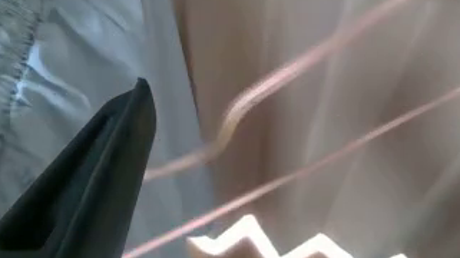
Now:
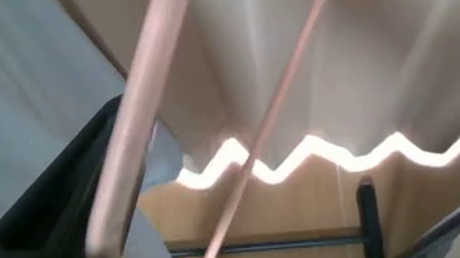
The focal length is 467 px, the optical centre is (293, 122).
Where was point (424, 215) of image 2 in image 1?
out of view
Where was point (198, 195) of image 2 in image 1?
out of view
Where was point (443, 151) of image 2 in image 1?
out of view
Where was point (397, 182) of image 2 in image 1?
out of view
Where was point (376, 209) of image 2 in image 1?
out of view
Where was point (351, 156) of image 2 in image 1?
out of view
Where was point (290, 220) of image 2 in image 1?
out of view
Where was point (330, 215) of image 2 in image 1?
out of view
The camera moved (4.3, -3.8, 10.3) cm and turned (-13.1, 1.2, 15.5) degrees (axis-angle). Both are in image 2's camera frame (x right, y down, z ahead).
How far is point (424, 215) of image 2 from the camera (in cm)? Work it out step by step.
Match in image 1: out of view, so can't triangulate
Depth ≈ 97.1 cm
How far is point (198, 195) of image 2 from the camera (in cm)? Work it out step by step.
Match in image 1: out of view, so can't triangulate
Depth ≈ 95.9 cm
